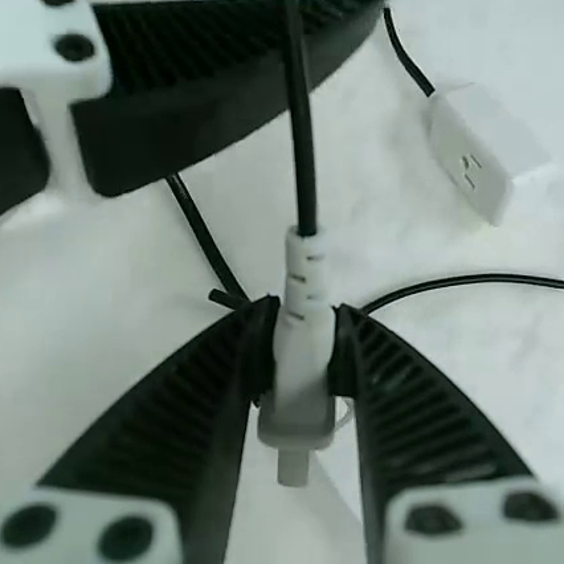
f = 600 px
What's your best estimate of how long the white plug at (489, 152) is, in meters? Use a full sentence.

In the real world, the longest dimension of the white plug at (489, 152) is about 0.051 meters.

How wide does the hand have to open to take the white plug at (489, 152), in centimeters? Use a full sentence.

The real width of the white plug at (489, 152) is roughly 3.1 centimeters.

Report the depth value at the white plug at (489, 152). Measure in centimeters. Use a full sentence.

The distance from the camera to the white plug at (489, 152) is 20.0 centimeters.

